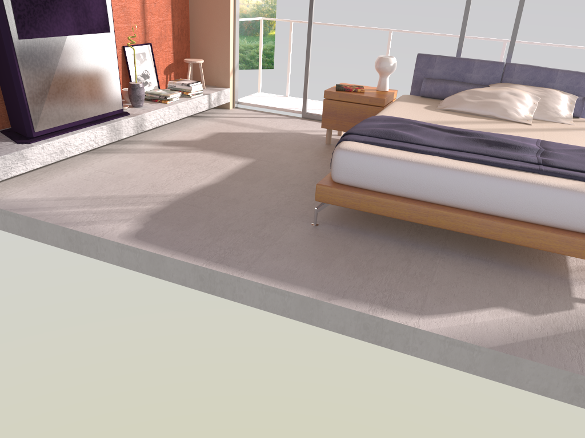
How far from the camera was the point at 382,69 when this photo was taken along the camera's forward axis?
201 inches

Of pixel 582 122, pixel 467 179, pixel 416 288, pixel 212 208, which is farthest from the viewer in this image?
pixel 582 122

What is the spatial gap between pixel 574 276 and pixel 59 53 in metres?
4.08

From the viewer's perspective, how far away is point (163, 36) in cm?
592

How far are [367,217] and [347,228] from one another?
10.3 inches

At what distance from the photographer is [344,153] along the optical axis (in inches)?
130

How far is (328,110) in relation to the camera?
5.16 meters

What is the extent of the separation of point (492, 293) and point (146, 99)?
4161 mm

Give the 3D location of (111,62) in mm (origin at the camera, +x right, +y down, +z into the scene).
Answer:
(-1644, -1426, 4606)

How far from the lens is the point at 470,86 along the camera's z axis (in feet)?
15.8

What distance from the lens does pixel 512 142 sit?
3.38 m

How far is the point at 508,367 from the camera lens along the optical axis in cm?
241

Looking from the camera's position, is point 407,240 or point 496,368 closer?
point 496,368

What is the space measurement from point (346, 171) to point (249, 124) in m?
2.85

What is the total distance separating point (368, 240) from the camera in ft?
11.0

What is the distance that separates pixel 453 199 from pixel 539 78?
2.41 meters

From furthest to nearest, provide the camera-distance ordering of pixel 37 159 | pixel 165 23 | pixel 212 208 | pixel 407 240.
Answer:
pixel 165 23 > pixel 37 159 > pixel 212 208 > pixel 407 240

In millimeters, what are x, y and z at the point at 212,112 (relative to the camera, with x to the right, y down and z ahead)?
(-1001, -1346, 6365)

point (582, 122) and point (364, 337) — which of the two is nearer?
point (364, 337)

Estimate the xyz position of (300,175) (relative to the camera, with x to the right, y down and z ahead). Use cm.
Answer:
(7, -38, 444)

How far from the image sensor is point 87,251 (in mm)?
3286

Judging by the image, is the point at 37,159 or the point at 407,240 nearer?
the point at 407,240

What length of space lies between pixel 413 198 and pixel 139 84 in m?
3.22
